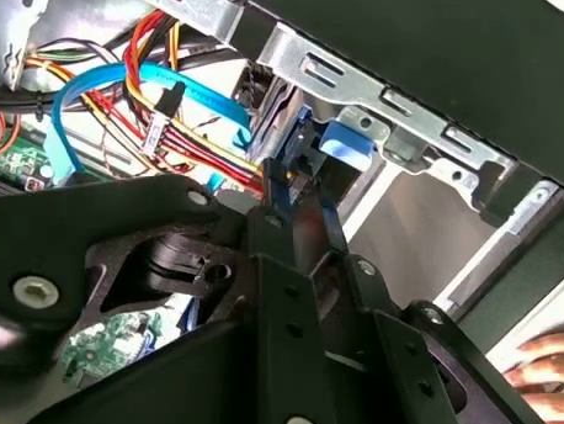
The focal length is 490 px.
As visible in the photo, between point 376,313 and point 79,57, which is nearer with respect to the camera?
point 376,313

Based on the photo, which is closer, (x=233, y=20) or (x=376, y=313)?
(x=376, y=313)

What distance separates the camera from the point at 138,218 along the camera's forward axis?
9.3 cm

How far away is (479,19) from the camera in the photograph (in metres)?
0.13

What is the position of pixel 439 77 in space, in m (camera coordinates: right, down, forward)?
(0.042, -0.036, 0.135)

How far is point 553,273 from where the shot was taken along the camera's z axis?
0.16m

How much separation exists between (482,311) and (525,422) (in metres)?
0.08

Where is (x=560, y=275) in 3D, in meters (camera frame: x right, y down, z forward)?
(0.092, 0.021, 0.163)

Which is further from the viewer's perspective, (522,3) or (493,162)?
(493,162)

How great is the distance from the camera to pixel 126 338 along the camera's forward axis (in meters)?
0.38

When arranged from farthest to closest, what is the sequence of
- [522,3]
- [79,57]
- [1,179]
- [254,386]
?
[1,179], [79,57], [522,3], [254,386]

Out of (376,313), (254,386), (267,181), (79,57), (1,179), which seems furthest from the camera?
(1,179)

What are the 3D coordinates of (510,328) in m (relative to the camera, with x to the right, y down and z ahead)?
(0.081, 0.041, 0.173)

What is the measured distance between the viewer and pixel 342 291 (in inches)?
4.64

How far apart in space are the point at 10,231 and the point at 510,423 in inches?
3.82

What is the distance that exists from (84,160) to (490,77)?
26.6 cm

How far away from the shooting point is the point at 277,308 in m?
0.09

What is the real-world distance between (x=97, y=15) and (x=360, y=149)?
21.1 centimetres

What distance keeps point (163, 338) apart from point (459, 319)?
0.27m

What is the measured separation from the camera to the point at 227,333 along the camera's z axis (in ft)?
0.28

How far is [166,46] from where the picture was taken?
8.80 inches

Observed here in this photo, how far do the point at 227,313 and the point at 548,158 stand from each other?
0.11 m

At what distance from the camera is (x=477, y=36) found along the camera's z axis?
0.427 ft
